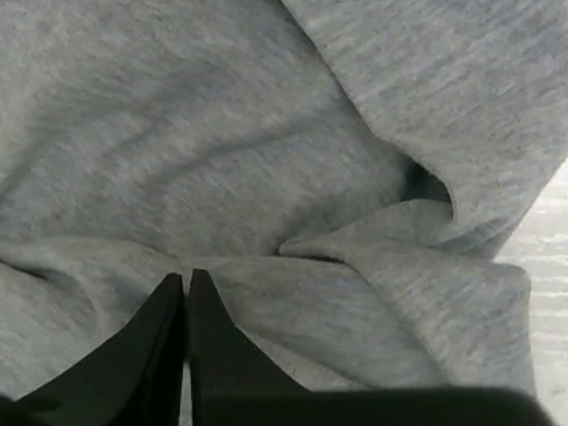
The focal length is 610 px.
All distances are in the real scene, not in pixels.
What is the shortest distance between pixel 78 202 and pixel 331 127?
0.079 m

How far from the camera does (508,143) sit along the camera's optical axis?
5.86 inches

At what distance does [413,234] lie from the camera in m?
0.153

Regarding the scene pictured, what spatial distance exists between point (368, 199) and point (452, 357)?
4.5 centimetres

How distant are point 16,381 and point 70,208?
0.063 metres

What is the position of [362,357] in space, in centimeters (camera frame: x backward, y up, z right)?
(-15.3, -3.5, 1.9)

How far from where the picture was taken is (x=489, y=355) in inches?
5.76

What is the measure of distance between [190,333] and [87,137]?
0.096 m

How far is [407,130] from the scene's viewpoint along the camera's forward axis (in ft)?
0.504

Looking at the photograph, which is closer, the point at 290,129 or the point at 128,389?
the point at 128,389

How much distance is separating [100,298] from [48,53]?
2.90 inches

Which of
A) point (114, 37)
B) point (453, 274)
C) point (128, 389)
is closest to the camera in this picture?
point (128, 389)

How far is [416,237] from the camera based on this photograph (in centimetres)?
15.3

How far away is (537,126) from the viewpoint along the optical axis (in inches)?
5.86

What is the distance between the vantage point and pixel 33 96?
173mm

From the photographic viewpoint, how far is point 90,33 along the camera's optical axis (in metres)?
0.169

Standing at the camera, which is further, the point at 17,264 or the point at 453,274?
the point at 17,264

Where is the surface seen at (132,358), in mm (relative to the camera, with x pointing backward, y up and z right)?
(-91, -22, -23)

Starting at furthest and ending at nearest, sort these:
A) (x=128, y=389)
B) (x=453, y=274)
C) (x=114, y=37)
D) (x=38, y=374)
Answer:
(x=38, y=374) > (x=114, y=37) > (x=453, y=274) > (x=128, y=389)

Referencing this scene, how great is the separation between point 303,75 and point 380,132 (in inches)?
1.06

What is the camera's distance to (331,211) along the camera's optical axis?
6.63 inches

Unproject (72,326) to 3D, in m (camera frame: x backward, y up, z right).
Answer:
(-0.178, -0.034, -0.064)

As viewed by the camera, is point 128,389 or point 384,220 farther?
point 384,220
